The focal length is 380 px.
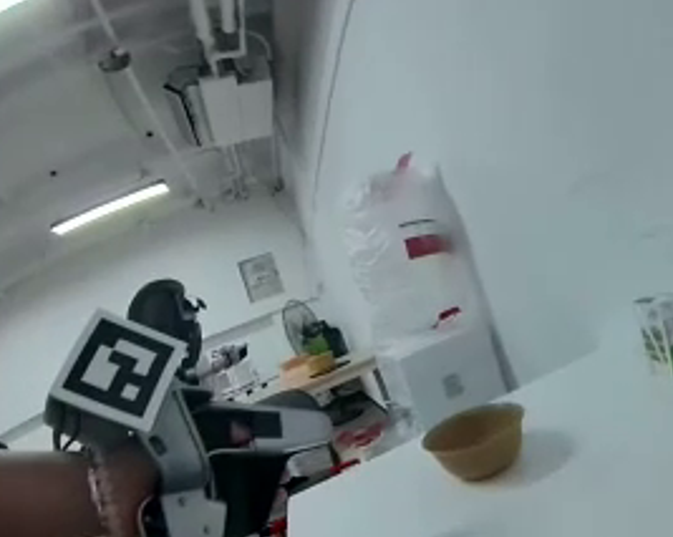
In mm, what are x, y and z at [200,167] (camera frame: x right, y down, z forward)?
(-1574, -1158, 4730)

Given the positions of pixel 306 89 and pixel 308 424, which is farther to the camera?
pixel 306 89

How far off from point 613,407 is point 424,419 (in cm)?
65.5

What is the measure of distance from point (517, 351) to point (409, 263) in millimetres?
385

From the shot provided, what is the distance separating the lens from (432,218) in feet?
3.625

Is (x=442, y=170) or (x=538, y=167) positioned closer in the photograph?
(x=538, y=167)

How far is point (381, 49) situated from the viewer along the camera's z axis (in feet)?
4.348

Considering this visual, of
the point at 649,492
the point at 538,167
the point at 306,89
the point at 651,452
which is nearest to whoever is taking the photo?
the point at 649,492

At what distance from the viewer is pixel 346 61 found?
177.0 cm

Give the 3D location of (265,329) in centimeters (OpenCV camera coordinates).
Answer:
(-91.7, 74.8, 514.7)

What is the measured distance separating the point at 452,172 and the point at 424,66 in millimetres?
311

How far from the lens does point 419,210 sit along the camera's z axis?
3.616 feet

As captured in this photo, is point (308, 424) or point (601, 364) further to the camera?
point (601, 364)

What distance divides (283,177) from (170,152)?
69.64 inches

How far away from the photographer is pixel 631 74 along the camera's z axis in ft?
1.387

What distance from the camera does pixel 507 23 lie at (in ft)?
2.189

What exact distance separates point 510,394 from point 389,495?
28.5 cm

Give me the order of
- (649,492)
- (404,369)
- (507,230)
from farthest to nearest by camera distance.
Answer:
(404,369) > (507,230) > (649,492)

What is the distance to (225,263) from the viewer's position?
5.350m

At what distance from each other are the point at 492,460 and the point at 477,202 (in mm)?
755

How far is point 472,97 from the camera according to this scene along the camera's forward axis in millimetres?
850

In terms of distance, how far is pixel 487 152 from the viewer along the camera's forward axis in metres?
0.842

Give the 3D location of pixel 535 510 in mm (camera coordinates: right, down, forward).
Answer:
(148, 193, 233)
